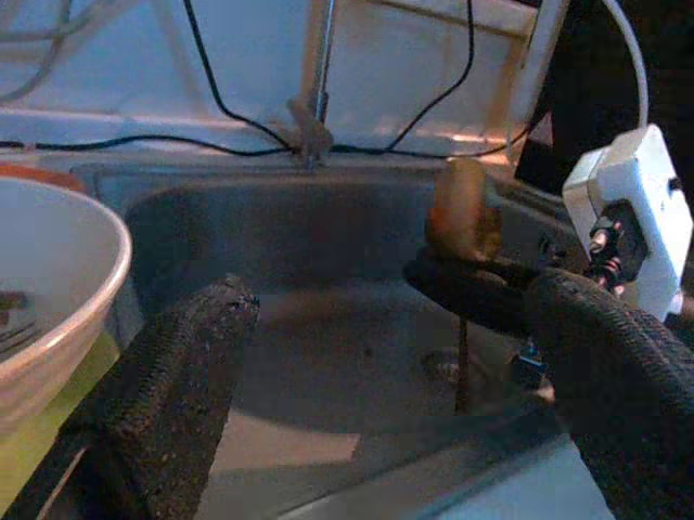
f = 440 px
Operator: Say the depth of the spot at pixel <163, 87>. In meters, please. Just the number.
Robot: 0.464
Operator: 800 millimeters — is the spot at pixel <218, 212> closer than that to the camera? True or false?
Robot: true
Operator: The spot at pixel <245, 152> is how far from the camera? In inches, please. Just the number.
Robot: 20.5
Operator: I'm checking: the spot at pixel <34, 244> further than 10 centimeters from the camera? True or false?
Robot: true
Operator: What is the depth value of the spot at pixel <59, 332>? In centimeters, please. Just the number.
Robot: 11.4
